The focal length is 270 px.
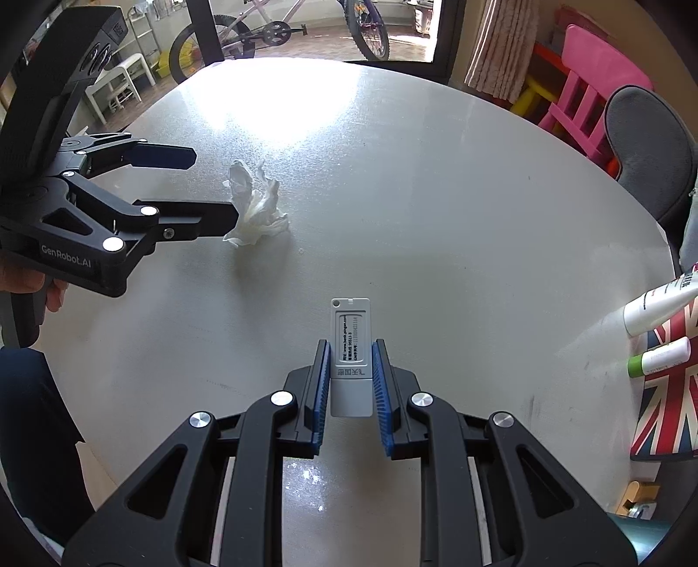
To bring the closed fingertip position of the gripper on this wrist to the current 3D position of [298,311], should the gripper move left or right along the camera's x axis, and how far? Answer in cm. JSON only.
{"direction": "left", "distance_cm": 3.0}

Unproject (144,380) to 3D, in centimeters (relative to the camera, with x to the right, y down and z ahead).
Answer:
(-13.9, 6.6, 13.4)

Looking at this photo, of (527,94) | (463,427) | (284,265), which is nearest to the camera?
(463,427)

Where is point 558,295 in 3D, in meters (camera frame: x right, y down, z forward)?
(0.151, 0.009, 0.151)

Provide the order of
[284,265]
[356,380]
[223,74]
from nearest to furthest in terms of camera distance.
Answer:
[356,380], [284,265], [223,74]

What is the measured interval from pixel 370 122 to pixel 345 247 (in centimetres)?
14.3

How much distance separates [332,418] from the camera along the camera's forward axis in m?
0.13

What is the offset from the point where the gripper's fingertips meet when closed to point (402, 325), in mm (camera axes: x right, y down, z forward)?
(29, -13, 19)

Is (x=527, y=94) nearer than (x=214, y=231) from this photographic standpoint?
No

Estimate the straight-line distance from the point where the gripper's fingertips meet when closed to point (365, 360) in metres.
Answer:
0.01

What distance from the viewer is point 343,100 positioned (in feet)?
0.80

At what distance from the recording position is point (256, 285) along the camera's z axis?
0.524ft

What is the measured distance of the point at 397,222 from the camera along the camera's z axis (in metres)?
0.17

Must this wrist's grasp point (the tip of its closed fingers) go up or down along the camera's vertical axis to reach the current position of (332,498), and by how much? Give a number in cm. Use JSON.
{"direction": "down", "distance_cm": 7.9}

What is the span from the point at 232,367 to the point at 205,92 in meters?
0.40

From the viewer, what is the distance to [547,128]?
0.67 meters

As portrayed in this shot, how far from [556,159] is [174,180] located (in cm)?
40.2

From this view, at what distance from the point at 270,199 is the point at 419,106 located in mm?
202

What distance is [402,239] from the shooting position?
17.0cm

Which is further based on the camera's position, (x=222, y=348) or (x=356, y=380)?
(x=222, y=348)

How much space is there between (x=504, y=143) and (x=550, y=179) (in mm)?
60

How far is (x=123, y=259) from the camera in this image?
0.07m

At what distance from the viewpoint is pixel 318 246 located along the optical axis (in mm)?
169

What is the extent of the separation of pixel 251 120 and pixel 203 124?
0.07 m

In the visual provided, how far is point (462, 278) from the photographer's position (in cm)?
15.8

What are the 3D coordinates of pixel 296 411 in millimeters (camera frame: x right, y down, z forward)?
(-16, 39, 74)

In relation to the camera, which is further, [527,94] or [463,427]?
[527,94]
